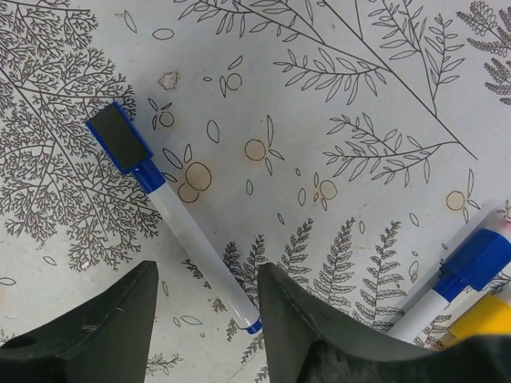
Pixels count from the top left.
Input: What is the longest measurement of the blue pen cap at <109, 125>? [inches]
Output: 1.3 in
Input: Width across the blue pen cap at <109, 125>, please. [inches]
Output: 0.5 in
